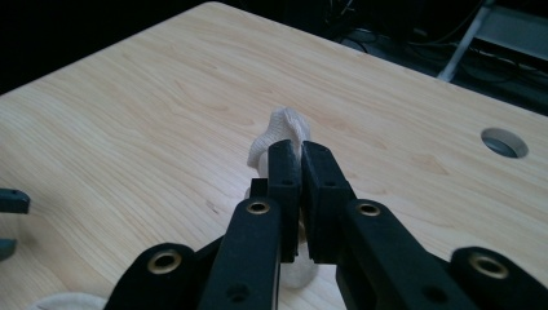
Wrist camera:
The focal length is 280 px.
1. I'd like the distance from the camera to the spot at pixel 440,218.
262 millimeters
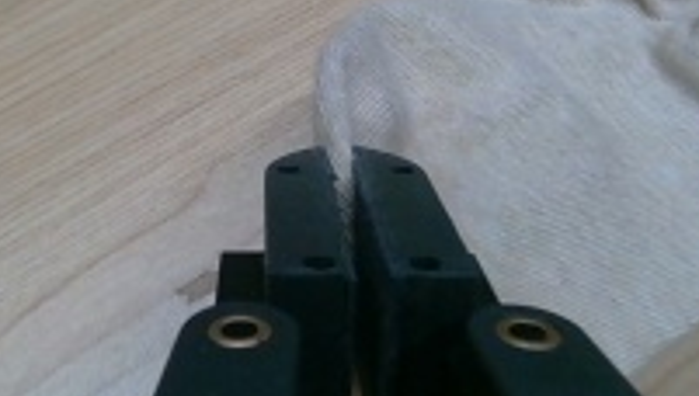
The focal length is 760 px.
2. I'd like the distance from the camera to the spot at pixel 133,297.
145 millimeters
